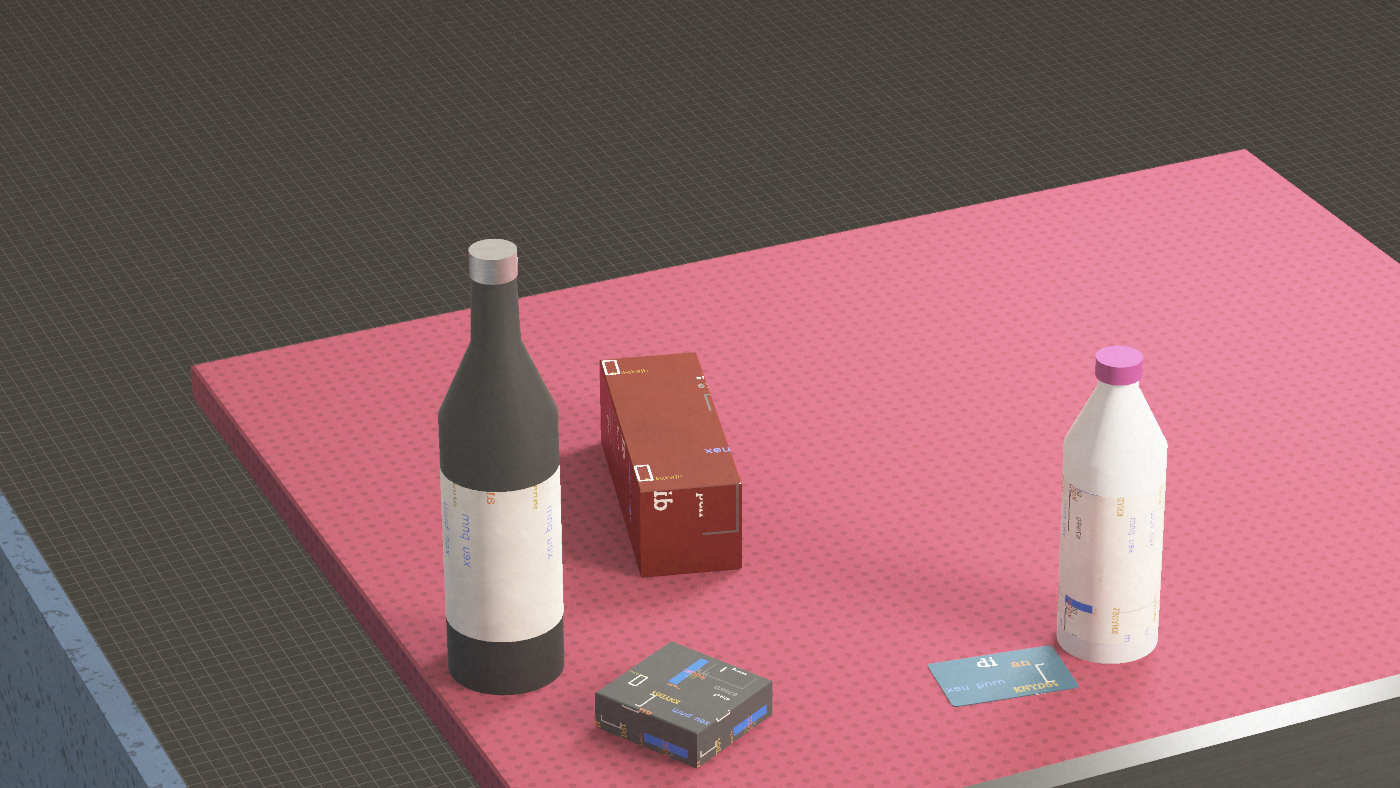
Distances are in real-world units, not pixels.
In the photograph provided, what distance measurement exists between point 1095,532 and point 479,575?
0.395 meters

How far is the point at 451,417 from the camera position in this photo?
2.705 meters

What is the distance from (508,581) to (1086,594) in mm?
375

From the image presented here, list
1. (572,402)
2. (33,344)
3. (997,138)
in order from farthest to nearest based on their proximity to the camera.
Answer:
(997,138)
(33,344)
(572,402)

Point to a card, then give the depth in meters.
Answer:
(1002, 676), 2.795 meters

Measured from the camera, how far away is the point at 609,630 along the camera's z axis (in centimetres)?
285.1

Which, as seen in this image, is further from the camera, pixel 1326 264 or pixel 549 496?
pixel 1326 264

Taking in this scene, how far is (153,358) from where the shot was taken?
16.806 ft

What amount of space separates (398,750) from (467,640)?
5.293 feet

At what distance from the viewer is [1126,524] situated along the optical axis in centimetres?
276.1

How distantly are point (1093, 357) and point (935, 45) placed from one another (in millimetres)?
2775

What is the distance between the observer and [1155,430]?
275.5 cm

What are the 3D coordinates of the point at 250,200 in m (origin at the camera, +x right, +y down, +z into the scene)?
(-0.573, -0.247, 5.505)

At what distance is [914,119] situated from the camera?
5.711 meters

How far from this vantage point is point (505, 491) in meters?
2.710

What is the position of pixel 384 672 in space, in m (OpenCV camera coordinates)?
(-0.328, 0.290, 4.495)

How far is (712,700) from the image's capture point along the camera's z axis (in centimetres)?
272.3

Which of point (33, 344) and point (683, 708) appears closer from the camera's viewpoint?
point (683, 708)
